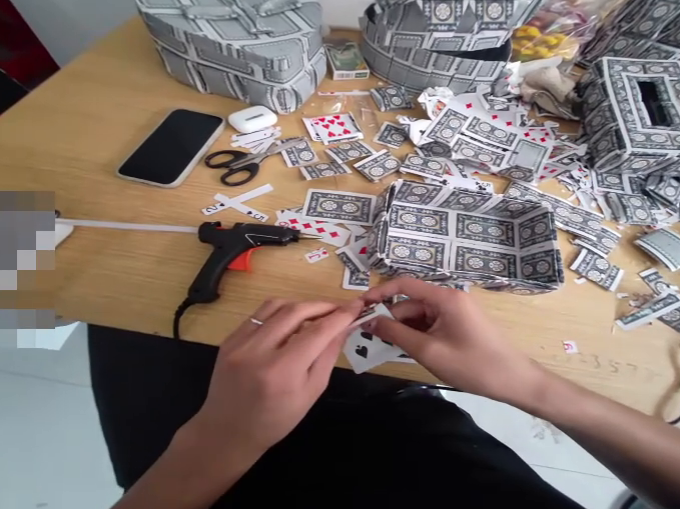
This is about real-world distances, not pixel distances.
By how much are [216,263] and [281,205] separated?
114mm

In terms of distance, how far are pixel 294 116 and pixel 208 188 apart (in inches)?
7.31

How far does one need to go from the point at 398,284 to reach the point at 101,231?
0.325 meters

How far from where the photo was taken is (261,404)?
8.61 inches

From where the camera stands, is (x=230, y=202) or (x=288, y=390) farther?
(x=230, y=202)

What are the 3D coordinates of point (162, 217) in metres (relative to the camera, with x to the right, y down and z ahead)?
(-0.199, -0.057, 0.362)

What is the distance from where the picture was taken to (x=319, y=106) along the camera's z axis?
423 mm

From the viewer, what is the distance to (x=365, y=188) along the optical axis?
392 millimetres

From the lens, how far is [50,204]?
0.352 metres

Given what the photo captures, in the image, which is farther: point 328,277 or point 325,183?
point 325,183

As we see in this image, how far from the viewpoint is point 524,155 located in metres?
0.410

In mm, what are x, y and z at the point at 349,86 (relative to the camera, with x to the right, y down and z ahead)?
(14, -359, 452)

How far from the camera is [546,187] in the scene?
41.6 cm

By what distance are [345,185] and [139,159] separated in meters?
0.308

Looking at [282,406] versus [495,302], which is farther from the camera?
[495,302]

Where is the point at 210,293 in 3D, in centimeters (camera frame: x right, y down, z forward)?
(-12.7, 4.8, 33.2)

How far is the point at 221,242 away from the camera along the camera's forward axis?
0.333 metres

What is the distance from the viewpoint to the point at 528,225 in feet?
1.187

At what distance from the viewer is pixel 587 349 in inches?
13.83

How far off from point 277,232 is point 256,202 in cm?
7.1

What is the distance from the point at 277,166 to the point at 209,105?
0.538ft
